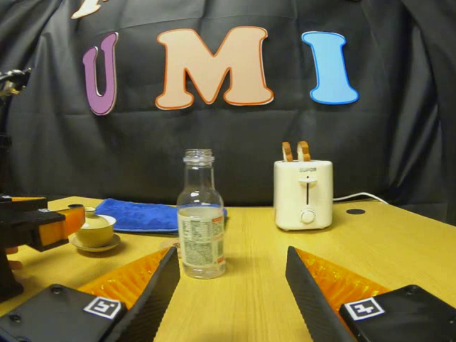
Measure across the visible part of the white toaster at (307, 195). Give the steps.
True size ≈ 12.1 cm
Edge pixels: (273, 195), (332, 195)
Apparent size = 332 − 273 = 59 px
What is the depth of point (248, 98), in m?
0.648
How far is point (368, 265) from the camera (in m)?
0.250
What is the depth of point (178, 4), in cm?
67.9
